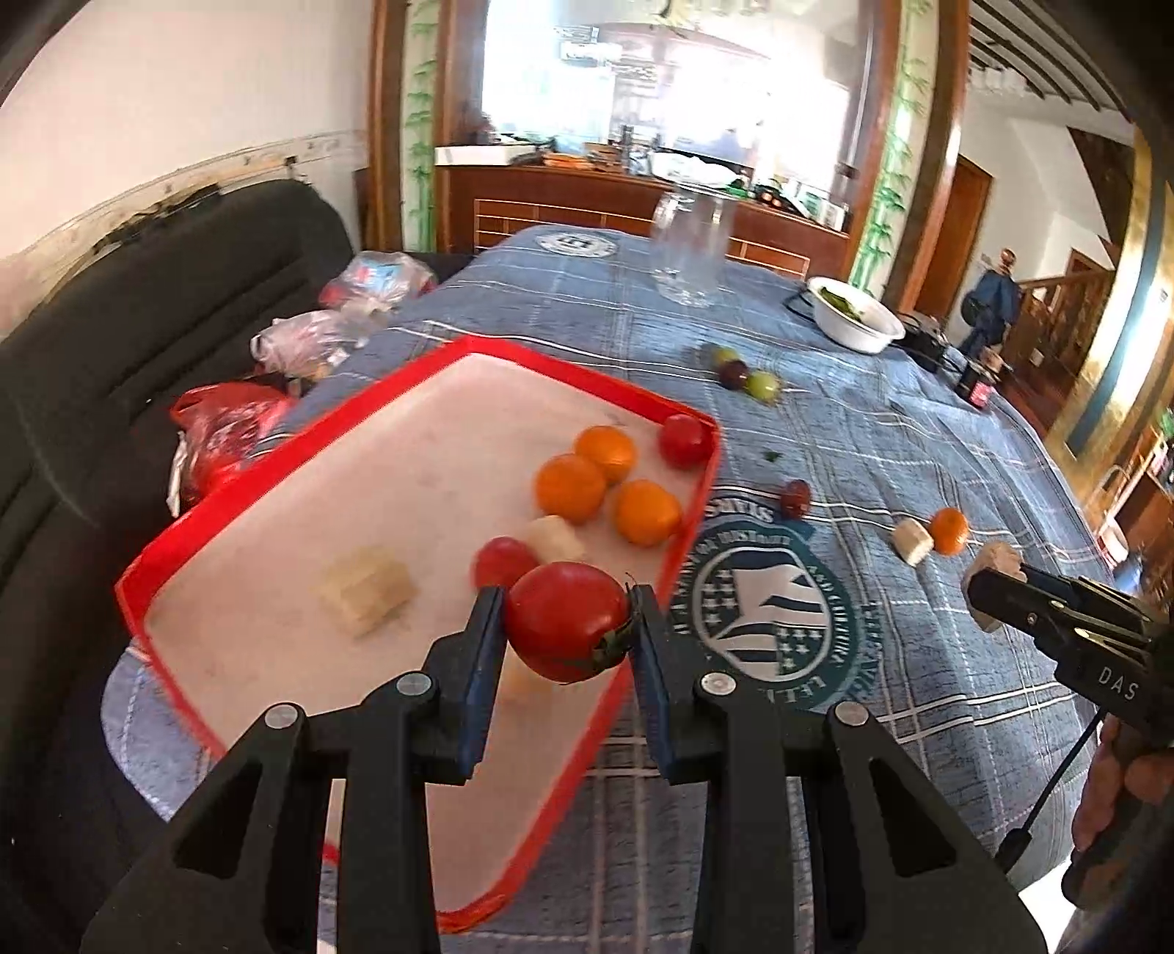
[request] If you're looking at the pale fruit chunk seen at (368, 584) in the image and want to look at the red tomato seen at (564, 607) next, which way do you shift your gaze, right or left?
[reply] Right
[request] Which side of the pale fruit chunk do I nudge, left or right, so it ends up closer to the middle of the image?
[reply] Left
